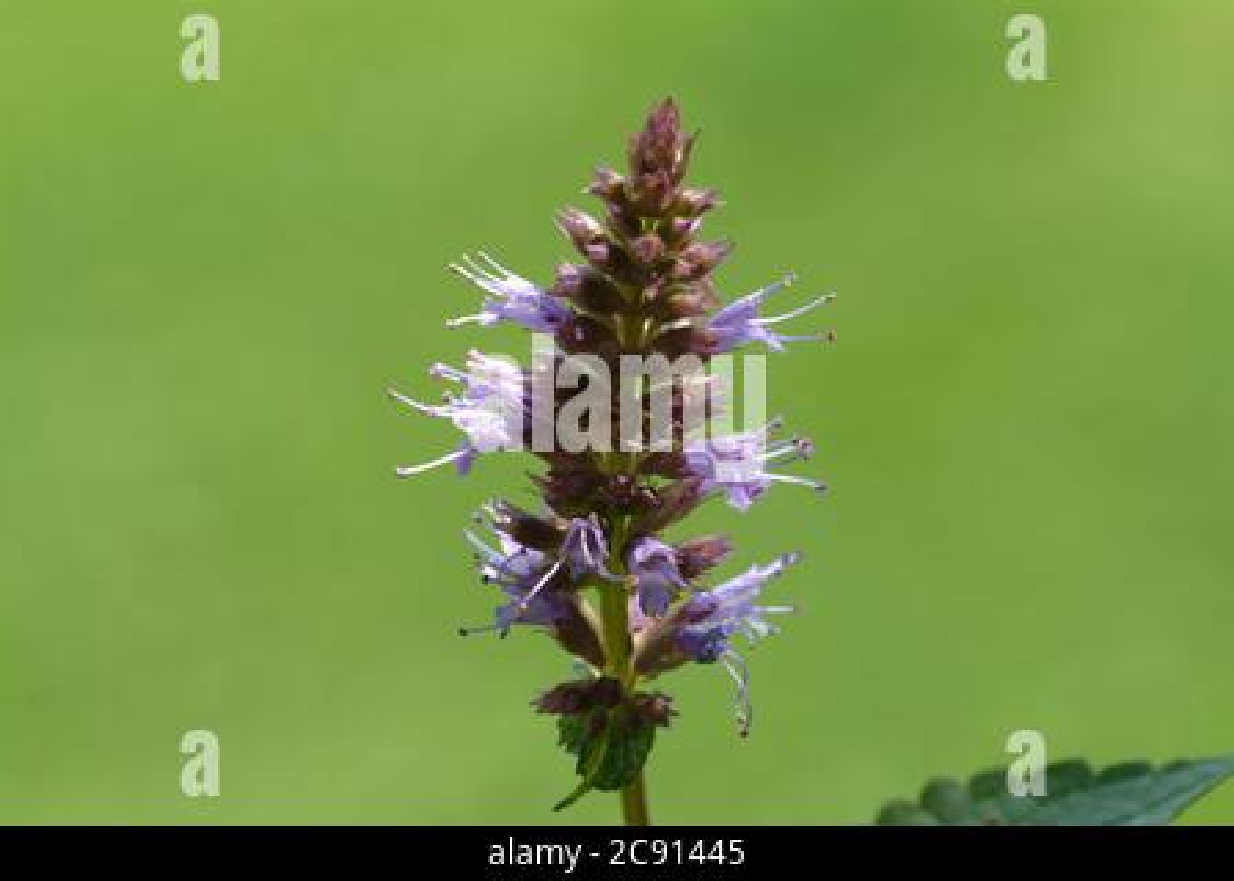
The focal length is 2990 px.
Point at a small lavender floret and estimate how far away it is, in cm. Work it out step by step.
Location: (728, 623)
Opposite edges: (742, 733), (750, 568)
Size in pixels = sqrt((750 - 742)^2 + (733 - 568)^2) = 165 px
Real size ≈ 1.2 cm
Distance from the camera = focal length * real size / size in pixels = 2990 * 1.2 / 165 = 21.7 cm
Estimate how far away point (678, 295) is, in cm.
21.1
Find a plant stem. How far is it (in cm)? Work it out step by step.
Location: (621, 662)
Opposite edges: (615, 524), (634, 824)
Size in pixels = sqrt((634 - 615)^2 + (824 - 524)^2) = 301 px
Real size ≈ 2.2 cm
Distance from the camera = focal length * real size / size in pixels = 2990 * 2.2 / 301 = 21.9 cm
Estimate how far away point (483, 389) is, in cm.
21.7
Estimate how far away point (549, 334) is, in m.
0.216
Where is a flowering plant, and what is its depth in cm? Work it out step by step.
Location: (634, 474)
Opposite edges: (629, 821), (656, 105)
Size in pixels = sqrt((656 - 629)^2 + (821 - 105)^2) = 717 px
Real size ≈ 5.1 cm
Distance from the camera = focal length * real size / size in pixels = 2990 * 5.1 / 717 = 21.3 cm
